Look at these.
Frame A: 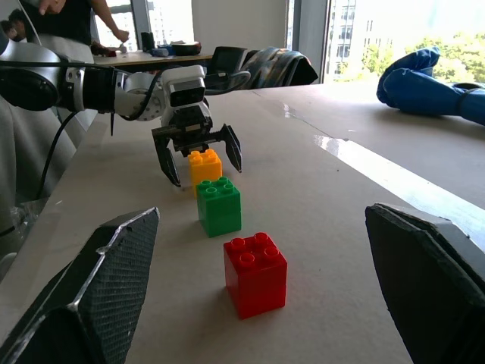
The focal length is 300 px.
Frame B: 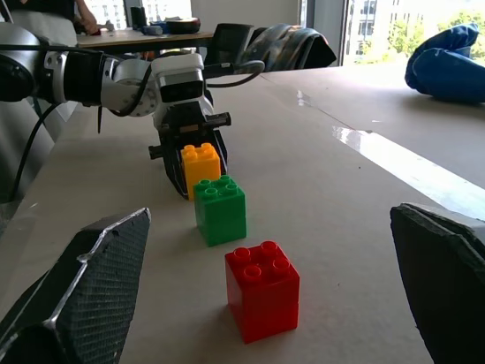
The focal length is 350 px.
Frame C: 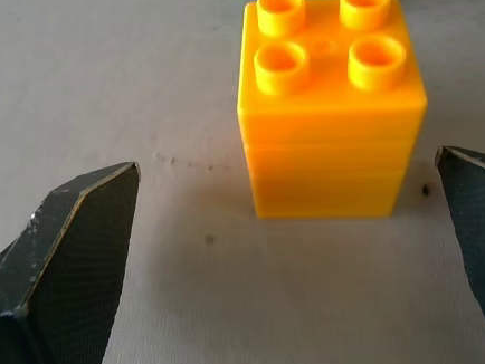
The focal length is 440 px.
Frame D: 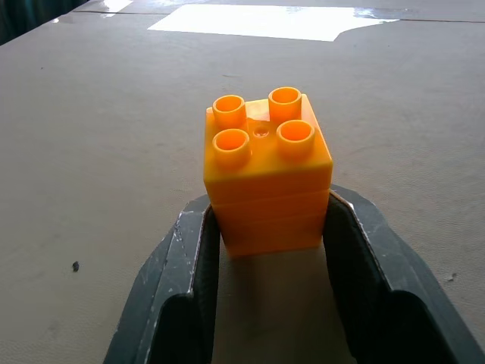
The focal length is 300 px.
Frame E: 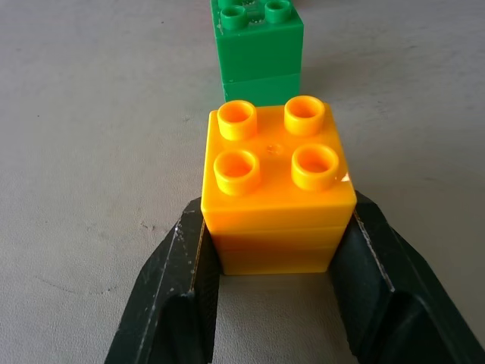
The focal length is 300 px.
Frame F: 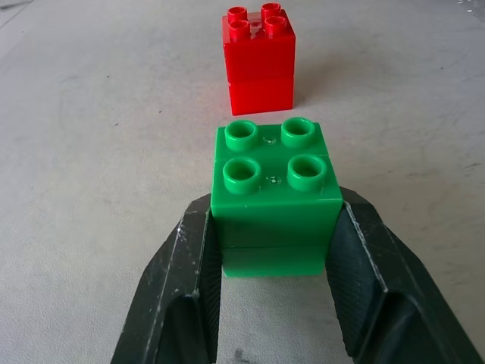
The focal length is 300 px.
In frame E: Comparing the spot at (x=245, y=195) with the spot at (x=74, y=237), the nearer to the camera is the spot at (x=245, y=195).
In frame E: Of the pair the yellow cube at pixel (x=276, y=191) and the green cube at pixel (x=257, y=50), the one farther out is the green cube.
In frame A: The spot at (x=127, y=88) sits 16 inches from the camera.
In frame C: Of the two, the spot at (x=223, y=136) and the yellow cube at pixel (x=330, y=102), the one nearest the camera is the yellow cube at pixel (x=330, y=102).
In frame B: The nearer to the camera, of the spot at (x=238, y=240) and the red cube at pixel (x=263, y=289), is the red cube at pixel (x=263, y=289).
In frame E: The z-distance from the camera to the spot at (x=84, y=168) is 5 inches.
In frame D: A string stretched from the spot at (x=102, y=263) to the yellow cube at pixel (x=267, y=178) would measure 3 inches.
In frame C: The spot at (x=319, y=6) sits 3 inches from the camera.
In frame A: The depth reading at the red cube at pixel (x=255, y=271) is 7 inches.
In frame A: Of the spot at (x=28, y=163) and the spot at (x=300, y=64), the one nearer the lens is the spot at (x=28, y=163).
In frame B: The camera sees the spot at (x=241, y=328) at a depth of 7 inches.
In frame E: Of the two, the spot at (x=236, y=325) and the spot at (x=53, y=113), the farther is the spot at (x=53, y=113).
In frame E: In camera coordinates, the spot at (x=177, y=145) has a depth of 5 inches.
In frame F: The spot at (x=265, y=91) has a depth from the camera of 6 inches.
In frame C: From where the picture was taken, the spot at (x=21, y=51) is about 6 inches away.
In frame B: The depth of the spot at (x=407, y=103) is 22 inches.
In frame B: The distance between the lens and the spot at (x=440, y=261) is 3 inches.
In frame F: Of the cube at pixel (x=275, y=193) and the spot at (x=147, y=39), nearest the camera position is the cube at pixel (x=275, y=193).
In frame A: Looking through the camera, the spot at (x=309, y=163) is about 15 inches away.
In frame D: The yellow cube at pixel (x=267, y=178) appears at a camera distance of 3 inches.
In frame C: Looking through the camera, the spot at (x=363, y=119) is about 3 inches away.
